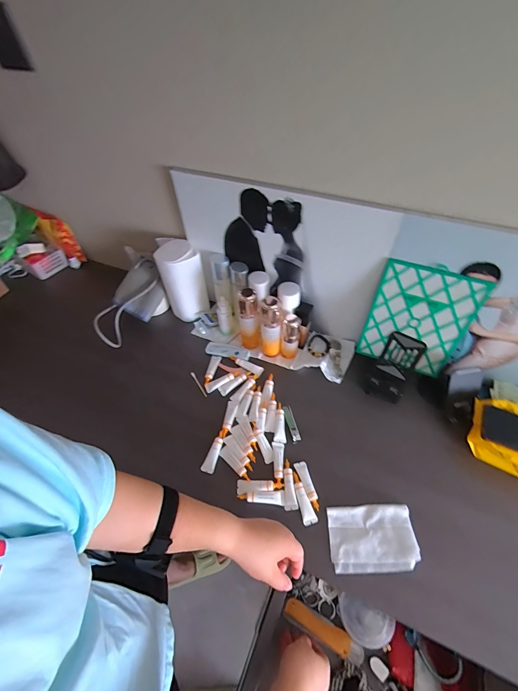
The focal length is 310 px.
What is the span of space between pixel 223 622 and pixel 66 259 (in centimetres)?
143.6

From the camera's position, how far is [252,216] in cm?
60.1

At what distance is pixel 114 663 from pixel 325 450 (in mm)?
420

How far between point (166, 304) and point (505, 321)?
2.423 feet

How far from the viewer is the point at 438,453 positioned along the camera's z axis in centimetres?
59.4

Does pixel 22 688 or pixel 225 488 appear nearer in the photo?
pixel 22 688

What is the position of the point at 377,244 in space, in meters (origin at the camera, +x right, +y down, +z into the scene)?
(0.208, -0.177, 0.542)

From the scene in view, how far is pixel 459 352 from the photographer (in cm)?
63.1

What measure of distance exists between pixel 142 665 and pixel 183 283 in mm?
664

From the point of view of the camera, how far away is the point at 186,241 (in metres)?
0.731

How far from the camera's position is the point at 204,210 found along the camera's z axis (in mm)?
650

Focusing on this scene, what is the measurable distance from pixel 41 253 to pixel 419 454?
1.129 m

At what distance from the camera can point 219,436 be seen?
0.613 meters

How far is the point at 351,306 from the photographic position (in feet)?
2.225

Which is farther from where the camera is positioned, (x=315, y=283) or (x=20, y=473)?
(x=315, y=283)

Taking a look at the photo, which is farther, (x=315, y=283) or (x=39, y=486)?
(x=315, y=283)

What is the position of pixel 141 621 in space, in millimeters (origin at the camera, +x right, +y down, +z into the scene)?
(-138, 325, 365)

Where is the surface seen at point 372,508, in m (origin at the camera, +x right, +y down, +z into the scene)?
(0.195, 0.279, 0.530)

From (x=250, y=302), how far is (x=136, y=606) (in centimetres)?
50.1

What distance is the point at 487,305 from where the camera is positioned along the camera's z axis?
0.542 metres

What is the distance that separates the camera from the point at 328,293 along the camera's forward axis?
64.9 centimetres

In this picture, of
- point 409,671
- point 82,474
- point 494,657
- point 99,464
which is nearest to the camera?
point 82,474

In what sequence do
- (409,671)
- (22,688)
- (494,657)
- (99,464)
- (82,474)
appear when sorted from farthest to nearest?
(409,671) → (494,657) → (99,464) → (82,474) → (22,688)
